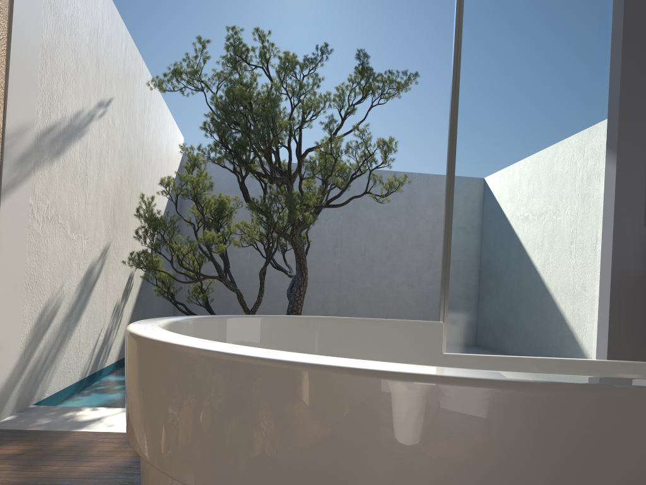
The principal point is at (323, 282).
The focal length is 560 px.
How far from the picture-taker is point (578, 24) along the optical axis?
3.11m

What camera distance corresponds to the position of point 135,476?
2.19 meters

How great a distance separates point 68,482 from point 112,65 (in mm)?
3632

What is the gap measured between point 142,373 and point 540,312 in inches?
112

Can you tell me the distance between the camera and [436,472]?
424 millimetres

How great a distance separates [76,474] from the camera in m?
2.18

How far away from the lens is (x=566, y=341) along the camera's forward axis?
309cm

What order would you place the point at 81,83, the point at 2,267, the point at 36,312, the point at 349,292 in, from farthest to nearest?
the point at 349,292
the point at 81,83
the point at 36,312
the point at 2,267

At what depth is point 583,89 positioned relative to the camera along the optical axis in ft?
10.2

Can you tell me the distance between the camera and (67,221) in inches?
147

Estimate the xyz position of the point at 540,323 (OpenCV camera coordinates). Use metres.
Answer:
(1.20, 0.22, 3.08)

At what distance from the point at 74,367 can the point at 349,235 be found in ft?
18.1

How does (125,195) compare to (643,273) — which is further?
(125,195)

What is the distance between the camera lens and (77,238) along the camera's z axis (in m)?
3.96

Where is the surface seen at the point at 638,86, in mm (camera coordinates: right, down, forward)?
(1708, -1066, 3024)

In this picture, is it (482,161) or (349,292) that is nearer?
(482,161)

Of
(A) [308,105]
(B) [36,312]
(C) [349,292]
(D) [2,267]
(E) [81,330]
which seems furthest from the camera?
(C) [349,292]

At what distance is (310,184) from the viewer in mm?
6297

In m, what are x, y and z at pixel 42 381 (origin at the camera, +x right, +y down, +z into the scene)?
(-1.74, 0.61, 3.46)

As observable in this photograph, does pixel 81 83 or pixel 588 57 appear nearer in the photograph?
pixel 588 57

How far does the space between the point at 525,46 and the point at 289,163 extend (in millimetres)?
2642

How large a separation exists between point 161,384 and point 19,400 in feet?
9.99

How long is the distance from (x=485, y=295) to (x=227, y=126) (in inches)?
109
